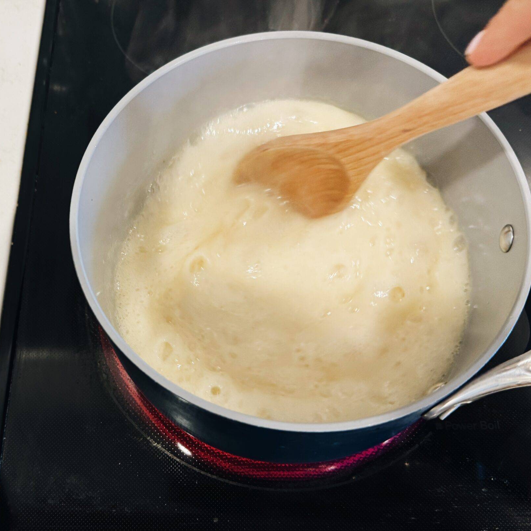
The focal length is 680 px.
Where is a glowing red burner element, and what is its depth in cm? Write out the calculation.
Location: (233, 461)
Endpoints: (130, 403), (373, 459)
Apparent span = √((373 − 130)² + (459 − 403)²) = 249 px
Physical span ≈ 13.0 cm
Distance = focal length × physical span ÷ apparent span = 680 × 13.0 ÷ 249 = 35.5 cm
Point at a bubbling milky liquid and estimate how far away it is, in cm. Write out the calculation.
Location: (292, 281)
Endpoints: (124, 244), (463, 319)
Apparent span = √((463 − 124)² + (319 − 244)²) = 347 px
Physical span ≈ 19.4 cm
Distance = focal length × physical span ÷ apparent span = 680 × 19.4 ÷ 347 = 38.0 cm
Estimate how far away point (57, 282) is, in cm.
38.9
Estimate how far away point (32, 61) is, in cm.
44.2
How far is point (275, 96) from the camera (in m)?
0.41
